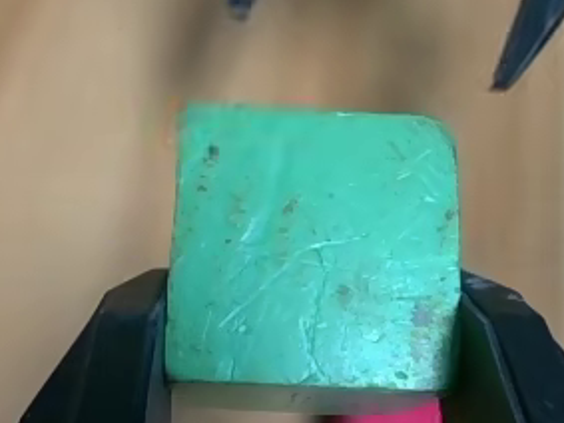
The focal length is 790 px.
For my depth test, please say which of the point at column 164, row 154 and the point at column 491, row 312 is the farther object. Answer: The point at column 164, row 154
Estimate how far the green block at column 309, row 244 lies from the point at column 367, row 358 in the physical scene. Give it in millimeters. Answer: 17mm
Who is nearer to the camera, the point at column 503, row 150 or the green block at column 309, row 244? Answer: The green block at column 309, row 244
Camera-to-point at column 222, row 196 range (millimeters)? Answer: 110mm
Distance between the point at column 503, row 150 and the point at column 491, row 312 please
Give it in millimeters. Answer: 207mm
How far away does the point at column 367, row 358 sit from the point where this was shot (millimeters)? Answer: 103mm
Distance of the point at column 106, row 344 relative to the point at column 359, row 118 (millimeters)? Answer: 48mm
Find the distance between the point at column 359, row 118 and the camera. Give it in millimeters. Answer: 115mm
